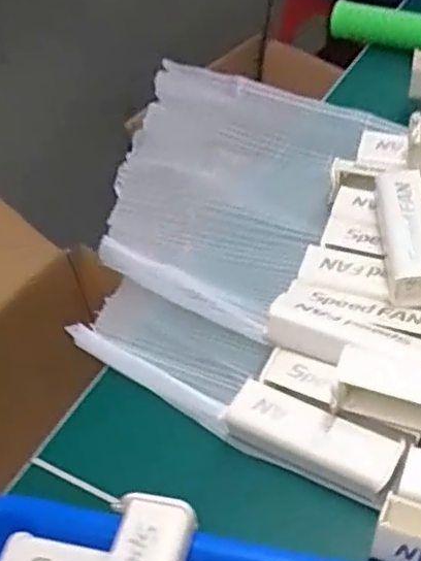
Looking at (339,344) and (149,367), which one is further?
(149,367)

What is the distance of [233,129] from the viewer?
0.572 m

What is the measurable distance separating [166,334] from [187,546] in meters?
0.176

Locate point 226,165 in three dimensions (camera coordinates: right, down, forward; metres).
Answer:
(0.014, -0.088, 0.563)

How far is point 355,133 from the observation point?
55.3cm

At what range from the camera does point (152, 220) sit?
20.75 inches

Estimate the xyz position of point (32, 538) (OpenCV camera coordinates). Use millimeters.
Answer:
(-95, 138, 345)

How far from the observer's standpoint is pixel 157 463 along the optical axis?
15.67 inches

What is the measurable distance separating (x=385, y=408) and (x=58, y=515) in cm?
19.0

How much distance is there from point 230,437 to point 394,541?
118 mm

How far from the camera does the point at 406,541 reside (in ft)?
1.031

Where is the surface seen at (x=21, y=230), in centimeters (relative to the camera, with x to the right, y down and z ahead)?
(-26.7, -6.3, 101.6)

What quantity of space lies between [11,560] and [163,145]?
34.3cm

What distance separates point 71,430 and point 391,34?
1.520 ft

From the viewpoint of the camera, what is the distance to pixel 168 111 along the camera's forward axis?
575mm

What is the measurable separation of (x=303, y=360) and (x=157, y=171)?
22.3cm

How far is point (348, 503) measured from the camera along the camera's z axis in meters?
0.364

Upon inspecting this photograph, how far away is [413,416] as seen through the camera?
35.4cm

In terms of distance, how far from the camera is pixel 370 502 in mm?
351

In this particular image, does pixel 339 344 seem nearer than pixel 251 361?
Yes
